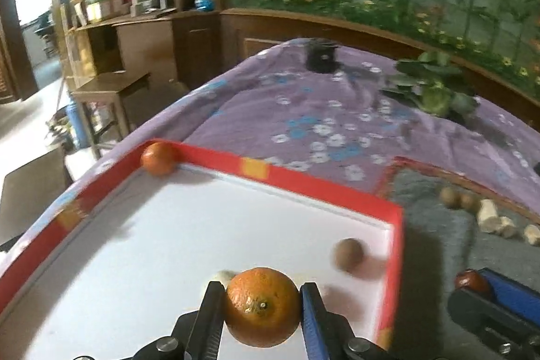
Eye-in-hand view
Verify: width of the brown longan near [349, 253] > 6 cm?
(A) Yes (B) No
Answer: B
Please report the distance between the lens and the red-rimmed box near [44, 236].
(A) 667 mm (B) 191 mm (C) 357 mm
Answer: B
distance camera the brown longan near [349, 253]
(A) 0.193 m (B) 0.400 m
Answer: A
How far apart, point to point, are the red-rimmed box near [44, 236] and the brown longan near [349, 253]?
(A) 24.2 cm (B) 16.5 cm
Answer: A
